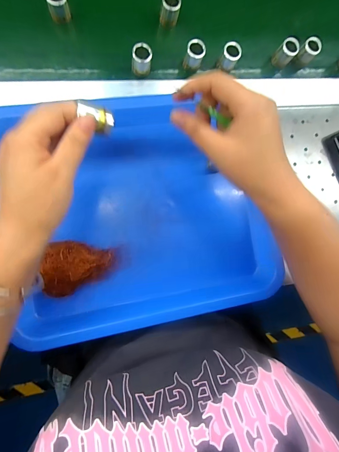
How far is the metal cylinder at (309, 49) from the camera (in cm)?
36.6
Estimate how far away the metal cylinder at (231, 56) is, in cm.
34.1
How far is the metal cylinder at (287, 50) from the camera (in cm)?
35.7
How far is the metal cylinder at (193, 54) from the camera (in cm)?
32.9
